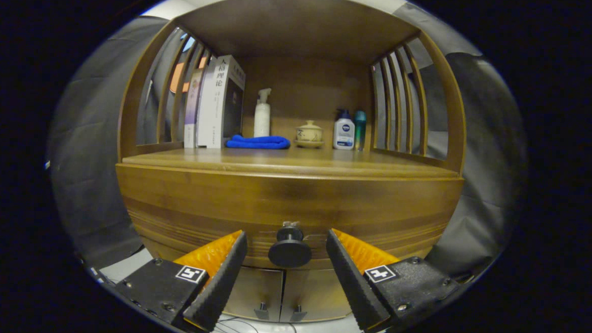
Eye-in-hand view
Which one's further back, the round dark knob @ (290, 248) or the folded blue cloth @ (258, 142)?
The folded blue cloth
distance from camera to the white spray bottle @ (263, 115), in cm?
Roughly 42.6 centimeters
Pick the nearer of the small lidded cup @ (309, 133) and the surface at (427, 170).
The surface at (427, 170)
